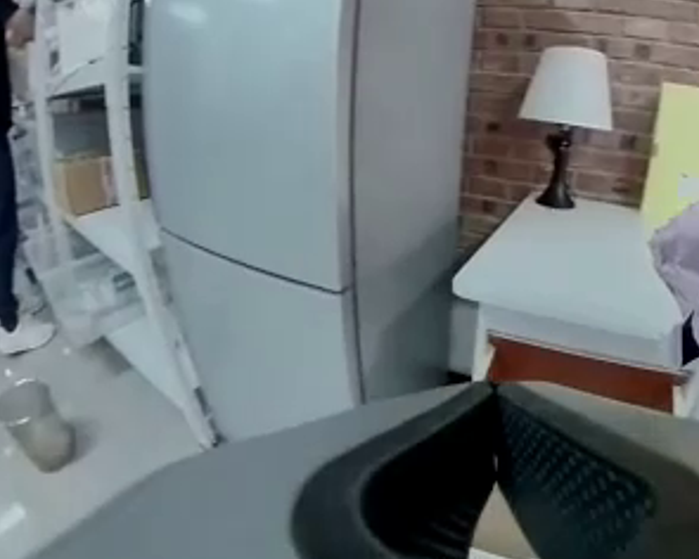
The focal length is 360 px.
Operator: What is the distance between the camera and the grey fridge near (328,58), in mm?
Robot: 399 mm
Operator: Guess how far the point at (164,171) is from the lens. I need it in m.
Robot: 0.703 m
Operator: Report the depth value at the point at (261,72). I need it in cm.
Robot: 46.4 cm
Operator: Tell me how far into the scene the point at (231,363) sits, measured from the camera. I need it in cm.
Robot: 83.3 cm
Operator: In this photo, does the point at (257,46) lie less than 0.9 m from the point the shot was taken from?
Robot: yep
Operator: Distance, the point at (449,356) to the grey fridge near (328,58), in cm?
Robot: 98.2 cm
